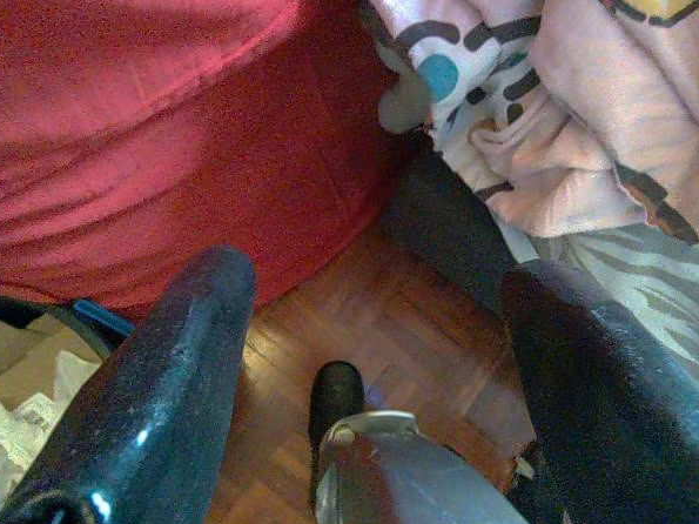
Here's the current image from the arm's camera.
How far into the scene is the spot at column 18, row 365, counting from the camera?
44.2 centimetres
is the spot at column 543, row 154 more distant from the lens than the spot at column 47, row 295
No
Estimate the extra distance from the camera to the spot at column 8, row 340 compared with the spot at column 162, row 155.
16.0 centimetres
What's the camera's distance to the spot at column 223, row 148?
31.1 centimetres
Distance of the spot at column 543, row 154 relative to the spot at column 223, row 148?
20.1 centimetres
Along the viewing direction, how far away is the spot at column 530, row 112?
27.7 centimetres
